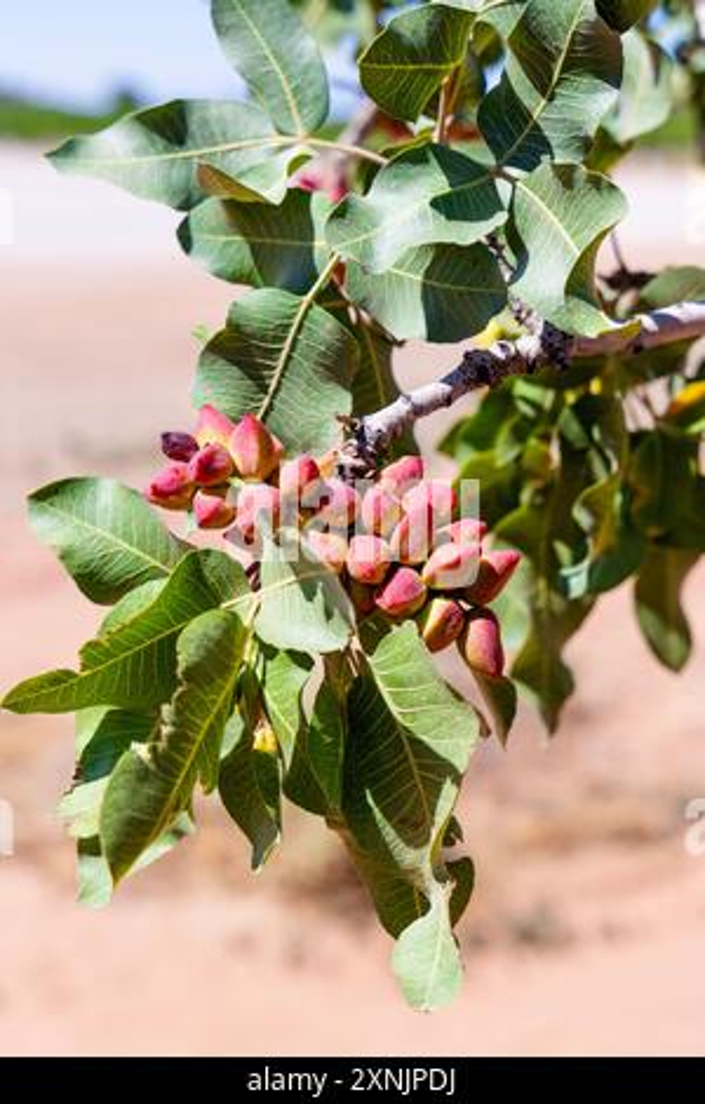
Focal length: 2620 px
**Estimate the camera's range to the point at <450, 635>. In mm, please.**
Around 793 millimeters

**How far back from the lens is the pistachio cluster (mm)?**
Around 791 millimeters

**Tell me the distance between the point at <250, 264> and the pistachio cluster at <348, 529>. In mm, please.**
Around 141 millimeters

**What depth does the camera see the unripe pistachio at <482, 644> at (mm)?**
Around 790 millimeters

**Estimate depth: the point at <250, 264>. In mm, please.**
Around 892 millimeters

